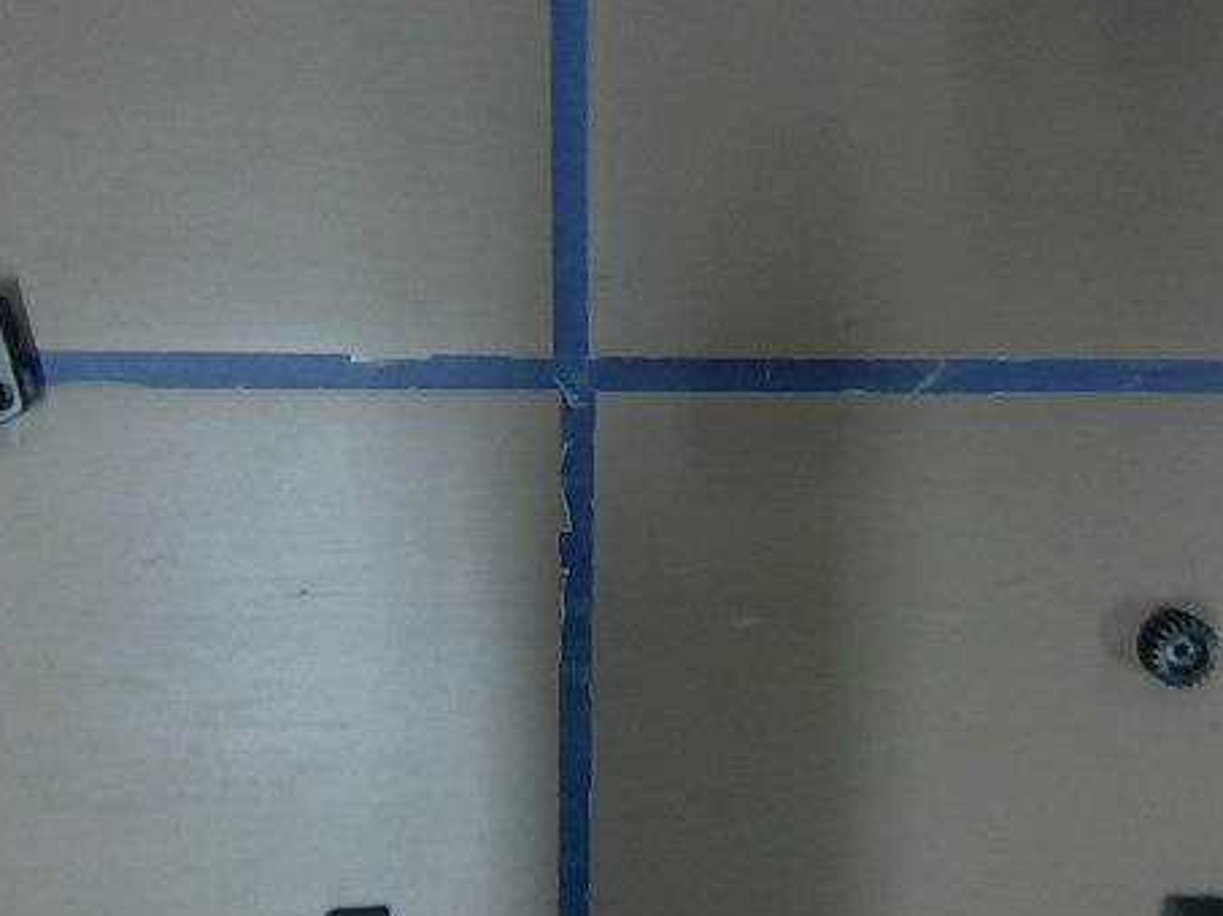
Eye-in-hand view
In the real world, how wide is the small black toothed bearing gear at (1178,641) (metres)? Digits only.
0.024
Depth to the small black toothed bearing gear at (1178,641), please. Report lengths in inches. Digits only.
14.9
